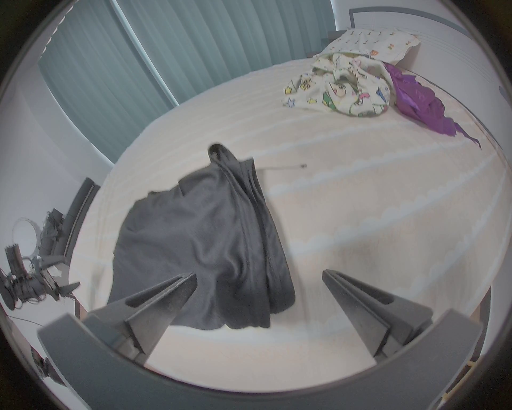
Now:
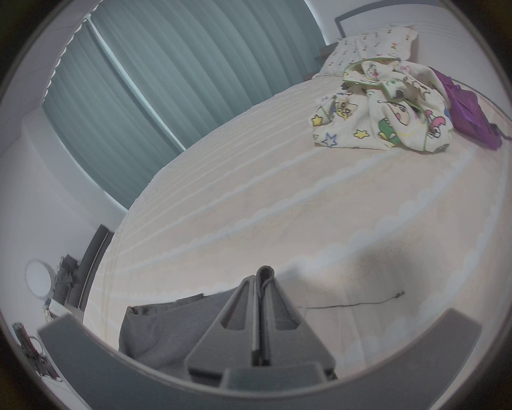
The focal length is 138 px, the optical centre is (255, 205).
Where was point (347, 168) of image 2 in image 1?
[294, 118]
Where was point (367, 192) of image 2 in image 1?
[299, 128]
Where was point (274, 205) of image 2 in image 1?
[246, 133]
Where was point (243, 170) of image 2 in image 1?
[231, 117]
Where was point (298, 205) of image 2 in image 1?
[259, 133]
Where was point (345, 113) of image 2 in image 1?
[306, 87]
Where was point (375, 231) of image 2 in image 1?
[294, 142]
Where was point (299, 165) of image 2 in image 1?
[267, 115]
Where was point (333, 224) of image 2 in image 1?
[274, 140]
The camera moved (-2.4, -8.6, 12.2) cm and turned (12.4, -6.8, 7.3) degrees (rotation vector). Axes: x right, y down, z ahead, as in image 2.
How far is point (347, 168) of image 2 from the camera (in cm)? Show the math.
Same point in image 1: (294, 118)
Lens distortion: too large to triangulate
Estimated depth ~ 14.9 cm
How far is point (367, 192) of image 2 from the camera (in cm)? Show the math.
Same point in image 1: (299, 128)
Lens distortion: too large to triangulate
Estimated depth ~ 11.7 cm
